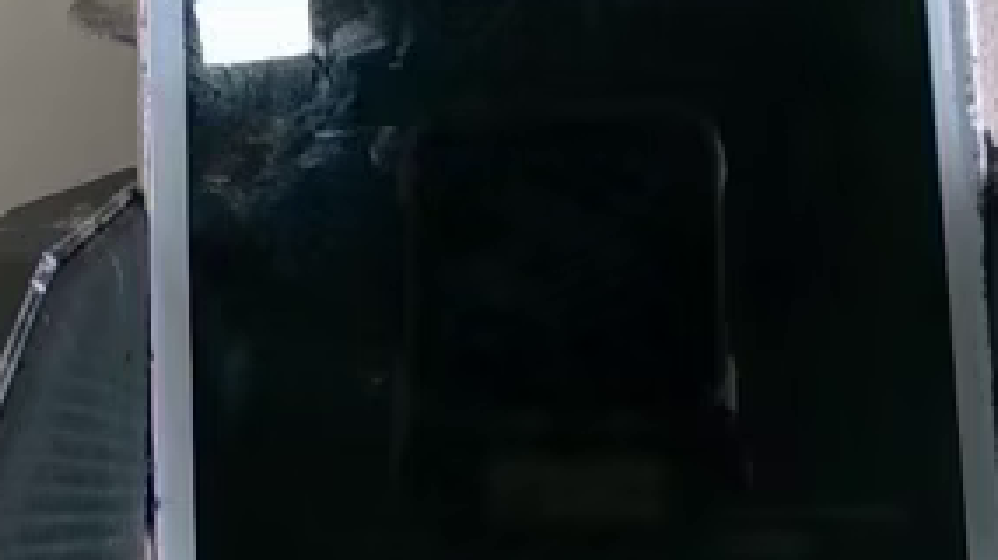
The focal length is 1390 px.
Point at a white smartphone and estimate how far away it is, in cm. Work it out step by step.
Pixel: (579, 554)
Endpoints: (147, 174), (976, 140)
Size in the image = √((976 - 147)² + (174 - 140)²) = 830 px
Real size ≈ 5.6 cm
Depth = focal length · real size / size in the image = 1390 · 5.6 / 830 = 9.4 cm
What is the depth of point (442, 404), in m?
0.090
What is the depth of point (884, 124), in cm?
9.2
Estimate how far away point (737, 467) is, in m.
0.088
